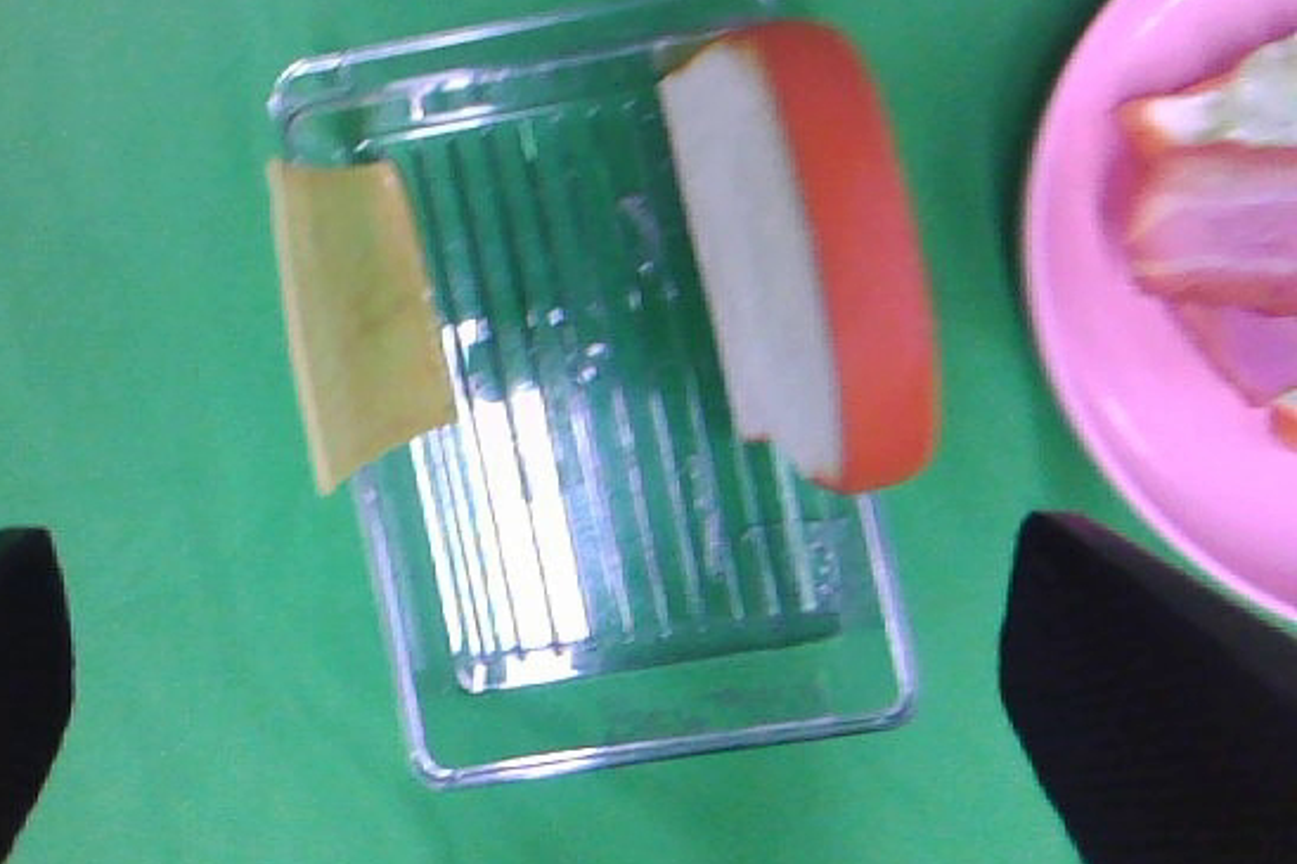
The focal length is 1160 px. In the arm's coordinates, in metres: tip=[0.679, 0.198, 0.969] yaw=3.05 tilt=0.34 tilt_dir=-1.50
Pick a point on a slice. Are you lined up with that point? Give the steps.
Slice: pixel (805, 240)
Spot straight below the gripper: (563, 377)
Error right in the image ≈ 0.046 m
Error up in the image ≈ 0.039 m
Image right, in the arm's axes = (cos(yaw), sin(yaw)) = (cos(3.05), sin(3.05)) = (-0.996, 0.091)
Image up, in the arm's axes = (-sin(yaw), cos(yaw)) = (-0.091, -0.996)
Move = error right · image right + error up · image up = 0.046 · (-0.996, 0.091) + 0.039 · (-0.091, -0.996) = (-0.049, -0.035) m
Goal = tip + move = (0.679, 0.198) + (-0.049, -0.035) = (0.630, 0.163) m
Distance to move = √((-0.049)² + (-0.035)²) = 0.060 m
Lined up (within 0.02 m)? 0.060 ≥ 0.02, so no
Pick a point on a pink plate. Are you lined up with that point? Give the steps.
Pink plate: pixel (1194, 455)
Spot straight below the gripper: (563, 377)
Error right in the image ≈ 0.177 m
Error up in the image ≈ -0.017 m
Image right, in the arm's axes = (cos(yaw), sin(yaw)) = (cos(3.05), sin(3.05)) = (-0.996, 0.091)
Image up, in the arm's axes = (-sin(yaw), cos(yaw)) = (-0.091, -0.996)
Move = error right · image right + error up · image up = 0.177 · (-0.996, 0.091) + (-0.017) · (-0.091, -0.996) = (-0.175, 0.033) m
Goal = tip + move = (0.679, 0.198) + (-0.175, 0.033) = (0.504, 0.231) m
Distance to move = √((-0.175)² + 0.033²) = 0.178 m
Lined up (within 0.02 m)? 0.178 ≥ 0.02, so no
